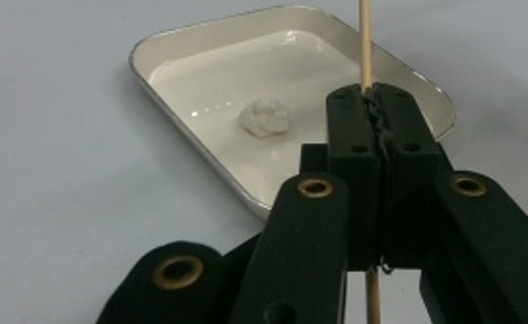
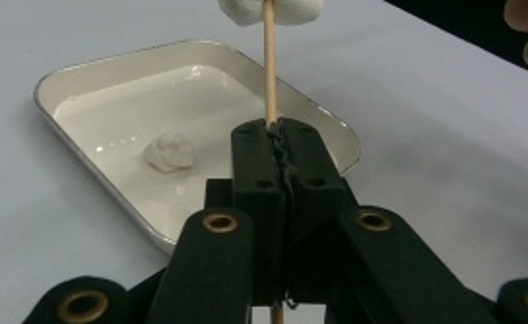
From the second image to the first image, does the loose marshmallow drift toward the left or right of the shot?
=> right
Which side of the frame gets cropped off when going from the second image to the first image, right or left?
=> right
